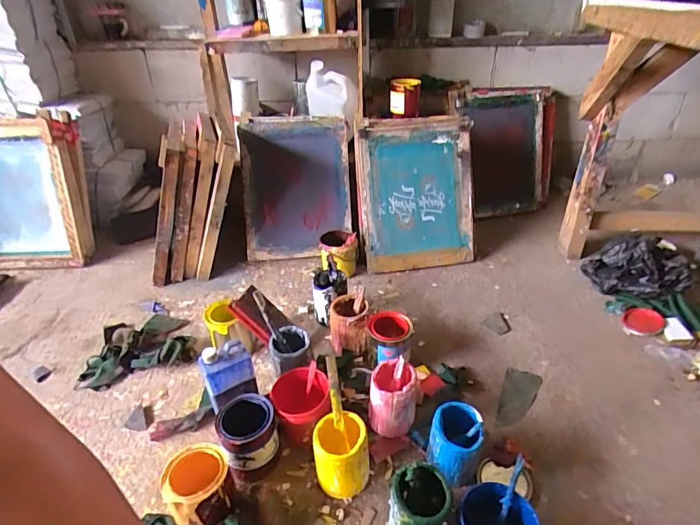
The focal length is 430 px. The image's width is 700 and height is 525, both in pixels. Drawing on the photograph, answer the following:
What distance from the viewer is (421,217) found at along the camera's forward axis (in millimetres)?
1403

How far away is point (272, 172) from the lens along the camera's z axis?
4.590 feet

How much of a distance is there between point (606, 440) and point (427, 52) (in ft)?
4.549

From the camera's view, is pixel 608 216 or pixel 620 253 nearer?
pixel 620 253

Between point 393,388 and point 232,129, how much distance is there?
0.929m

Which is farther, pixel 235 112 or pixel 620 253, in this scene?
pixel 235 112

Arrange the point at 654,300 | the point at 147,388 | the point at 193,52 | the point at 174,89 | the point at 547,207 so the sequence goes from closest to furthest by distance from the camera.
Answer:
1. the point at 147,388
2. the point at 654,300
3. the point at 193,52
4. the point at 174,89
5. the point at 547,207

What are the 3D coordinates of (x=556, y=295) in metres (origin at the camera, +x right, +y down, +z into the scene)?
(0.625, 0.098, 1.267)

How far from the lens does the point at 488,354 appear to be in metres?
1.106

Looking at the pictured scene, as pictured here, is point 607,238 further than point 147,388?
Yes

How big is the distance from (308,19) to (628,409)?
4.420 feet

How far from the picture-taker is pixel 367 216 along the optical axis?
1.380m

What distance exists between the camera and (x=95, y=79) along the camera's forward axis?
4.902ft

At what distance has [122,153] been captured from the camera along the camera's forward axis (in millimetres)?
1590

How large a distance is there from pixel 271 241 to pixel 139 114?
2.182 ft

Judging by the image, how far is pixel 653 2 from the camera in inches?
32.11

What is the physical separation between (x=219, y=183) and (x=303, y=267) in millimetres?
387

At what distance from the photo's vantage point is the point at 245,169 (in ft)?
4.581

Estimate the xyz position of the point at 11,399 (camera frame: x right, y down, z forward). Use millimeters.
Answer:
(-216, 88, 287)

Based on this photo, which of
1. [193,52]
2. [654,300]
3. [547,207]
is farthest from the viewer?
[547,207]

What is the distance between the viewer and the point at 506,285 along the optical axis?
4.370ft

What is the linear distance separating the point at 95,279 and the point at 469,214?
1.208 meters

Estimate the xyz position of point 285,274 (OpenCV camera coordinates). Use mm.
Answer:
(-211, 41, 1439)
